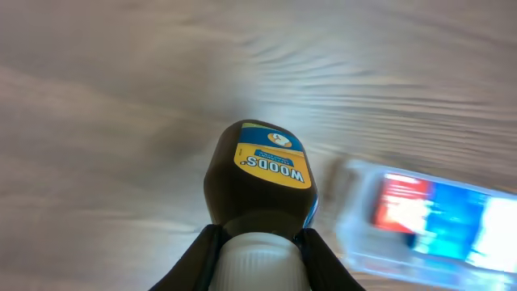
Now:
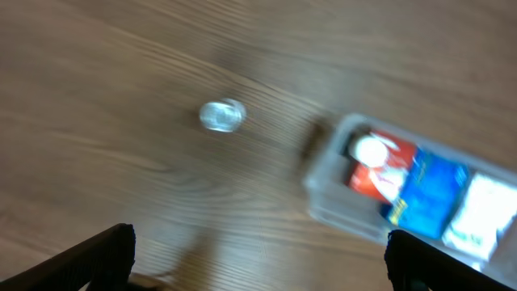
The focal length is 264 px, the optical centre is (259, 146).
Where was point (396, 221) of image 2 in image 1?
[423, 250]
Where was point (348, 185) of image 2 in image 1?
[375, 224]
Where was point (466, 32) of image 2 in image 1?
[463, 63]
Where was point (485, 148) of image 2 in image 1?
[492, 166]
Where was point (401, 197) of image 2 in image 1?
[423, 227]
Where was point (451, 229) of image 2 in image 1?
[473, 249]
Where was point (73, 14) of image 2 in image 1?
[84, 95]
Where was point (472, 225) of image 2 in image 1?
[492, 244]
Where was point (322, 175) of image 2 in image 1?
[345, 213]
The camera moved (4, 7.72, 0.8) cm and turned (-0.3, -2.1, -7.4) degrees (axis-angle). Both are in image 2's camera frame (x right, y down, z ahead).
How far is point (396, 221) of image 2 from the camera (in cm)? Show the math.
Match in image 1: (423, 250)
Lens distortion: small
Without the rotation = (423, 250) rotated by (0.3, 2.1, 7.4) degrees = (421, 272)
Parallax in y = 272 - 221 = 51 px
Pixels from centre = 272 - 146 = 126 px
Depth = (focal length · move down - pixels from centre · move ahead) / parallax = (264 · 7.72 - 126 · 0.8) / 51 = (2038.08 - 100.8) / 51 = 1937.28 / 51 = 38.0 cm
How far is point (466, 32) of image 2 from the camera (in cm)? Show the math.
Match in image 1: (463, 63)
Lens distortion: small
Without the rotation = (463, 63) rotated by (0.3, 2.1, 7.4) degrees = (489, 87)
Parallax in y = 87 - 32 = 55 px
Pixels from centre = 87 - 146 = -59 px
Depth = (focal length · move down - pixels from centre · move ahead) / parallax = (264 · 7.72 - (-59) · 0.8) / 55 = (2038.08 - (-47.2)) / 55 = 2085.28 / 55 = 37.9 cm
